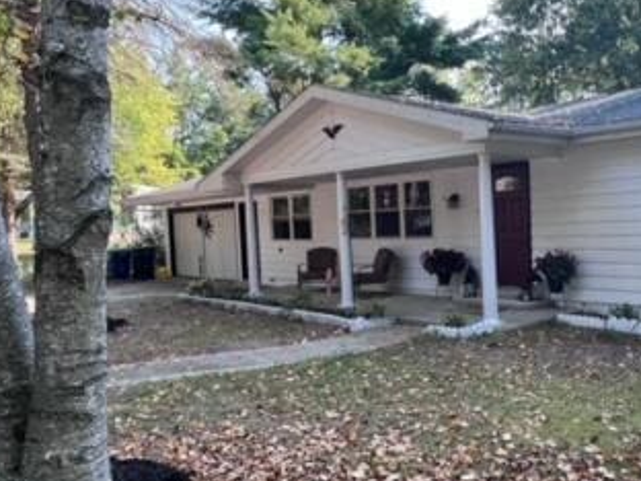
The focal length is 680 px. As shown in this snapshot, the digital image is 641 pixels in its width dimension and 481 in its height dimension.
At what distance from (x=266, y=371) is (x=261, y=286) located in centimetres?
830

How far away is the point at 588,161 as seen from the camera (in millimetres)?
9852

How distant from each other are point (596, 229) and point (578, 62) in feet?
58.3

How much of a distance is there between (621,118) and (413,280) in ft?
18.7

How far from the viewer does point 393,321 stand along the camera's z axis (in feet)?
34.6

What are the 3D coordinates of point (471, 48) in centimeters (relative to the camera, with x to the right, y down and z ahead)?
(507, -640, 2205)

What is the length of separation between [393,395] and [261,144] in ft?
26.2

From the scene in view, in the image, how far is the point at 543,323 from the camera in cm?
952

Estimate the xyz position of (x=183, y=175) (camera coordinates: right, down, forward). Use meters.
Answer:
(-5.76, -2.83, 31.22)

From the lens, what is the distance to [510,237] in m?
11.5

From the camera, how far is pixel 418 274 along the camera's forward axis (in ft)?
44.4

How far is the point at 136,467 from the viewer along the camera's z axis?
14.7 ft

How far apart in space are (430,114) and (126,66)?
15.8 feet

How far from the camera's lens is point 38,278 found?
374 centimetres

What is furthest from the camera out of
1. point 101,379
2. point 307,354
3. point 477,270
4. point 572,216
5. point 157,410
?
point 477,270

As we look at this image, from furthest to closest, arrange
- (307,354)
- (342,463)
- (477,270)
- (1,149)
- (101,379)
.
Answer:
(1,149), (477,270), (307,354), (342,463), (101,379)

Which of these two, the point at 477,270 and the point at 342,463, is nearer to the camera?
the point at 342,463

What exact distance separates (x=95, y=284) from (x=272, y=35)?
17.4m

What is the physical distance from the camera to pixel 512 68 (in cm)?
2660

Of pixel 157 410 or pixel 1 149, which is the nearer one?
pixel 157 410

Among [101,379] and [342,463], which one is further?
[342,463]

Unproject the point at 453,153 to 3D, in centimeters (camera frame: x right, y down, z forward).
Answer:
(189, -123, 939)

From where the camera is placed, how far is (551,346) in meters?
8.13
